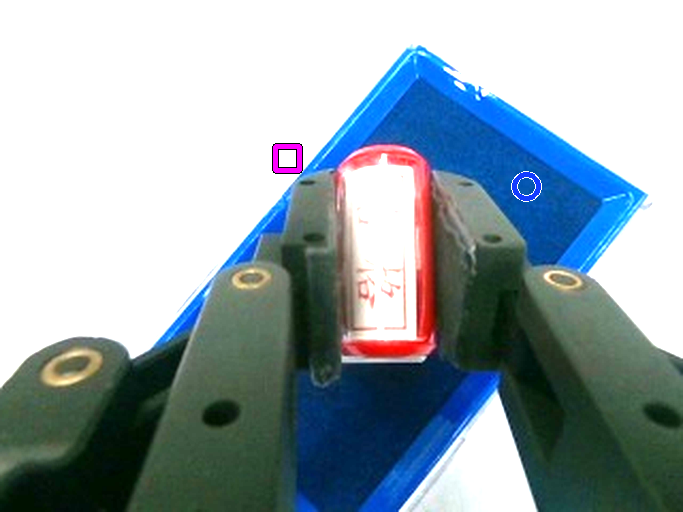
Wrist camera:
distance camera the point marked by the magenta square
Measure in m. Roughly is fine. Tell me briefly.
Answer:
0.16m, roughly.
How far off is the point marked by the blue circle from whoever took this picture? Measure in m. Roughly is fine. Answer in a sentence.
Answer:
The depth is 0.13m.
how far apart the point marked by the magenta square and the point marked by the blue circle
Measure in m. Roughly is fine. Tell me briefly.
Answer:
Best guess: 0.08m.
